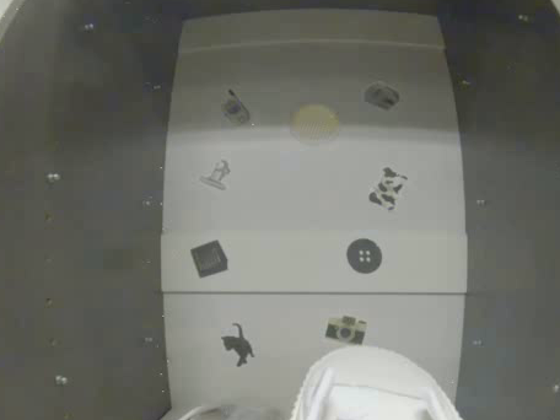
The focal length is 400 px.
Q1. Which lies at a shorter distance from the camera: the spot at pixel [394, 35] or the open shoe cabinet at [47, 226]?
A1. the open shoe cabinet at [47, 226]

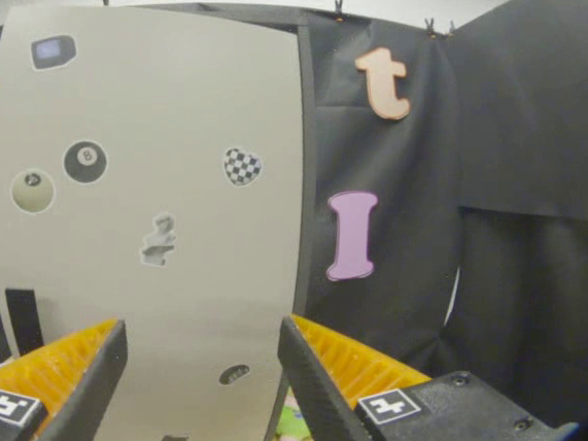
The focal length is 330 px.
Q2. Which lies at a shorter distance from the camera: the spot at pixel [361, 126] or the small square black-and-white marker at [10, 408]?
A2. the small square black-and-white marker at [10, 408]

